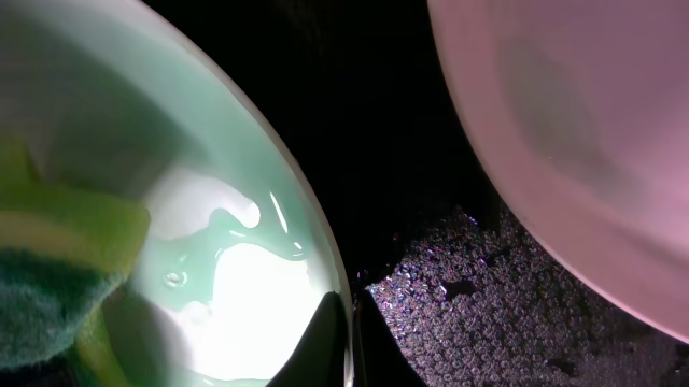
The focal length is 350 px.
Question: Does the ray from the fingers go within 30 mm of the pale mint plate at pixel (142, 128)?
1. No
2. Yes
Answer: 1

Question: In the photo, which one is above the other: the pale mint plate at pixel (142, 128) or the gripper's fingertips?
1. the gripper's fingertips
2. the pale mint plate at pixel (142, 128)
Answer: 2

